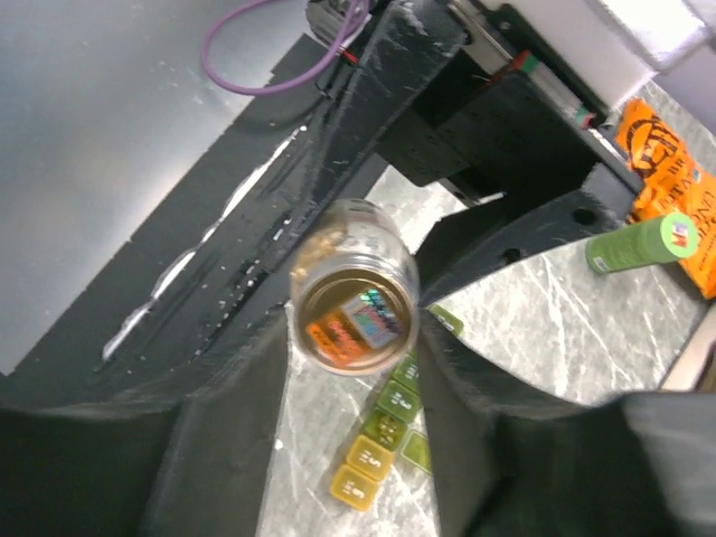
**Question:** Judging from the image, how far is the point at column 139, row 55 from the point at column 73, row 321 in centimeters?
**Answer:** approximately 26.9 cm

**Question:** Does the point at column 581, row 335 sit beyond the 70 cm mark from the camera?
**Answer:** no

**Question:** From where the camera is, is the point at column 613, row 342 the more distant one compared to the point at column 490, row 387?
**Answer:** yes

**Question:** At what distance from the camera does the point at column 139, row 55 appear in centimeters?
**Answer:** approximately 44.0 cm

**Question:** If I'm looking through this camera, how far away is the point at column 586, row 365 in centimeters?
**Answer:** approximately 51.5 cm

**Question:** Let me know the depth of the point at column 73, row 321. I need it in centimeters.
**Answer:** approximately 38.3 cm

**Question:** How far does the point at column 217, row 31 lie from the point of view of this shot in centimeters?
**Answer:** approximately 46.6 cm

